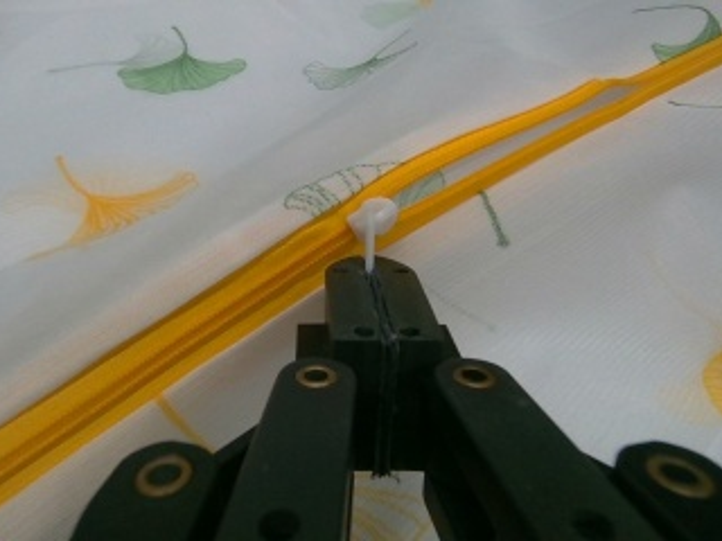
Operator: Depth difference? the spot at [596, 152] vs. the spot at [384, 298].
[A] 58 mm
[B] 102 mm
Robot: B
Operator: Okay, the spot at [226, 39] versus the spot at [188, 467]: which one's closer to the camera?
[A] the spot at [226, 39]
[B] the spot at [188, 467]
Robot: B
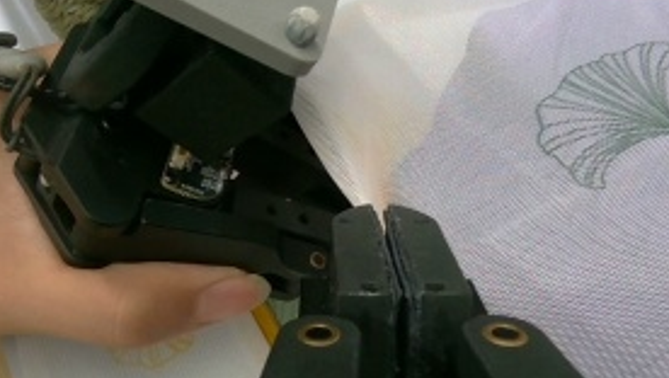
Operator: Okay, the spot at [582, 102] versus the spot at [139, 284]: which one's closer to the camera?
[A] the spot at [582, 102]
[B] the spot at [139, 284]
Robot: B
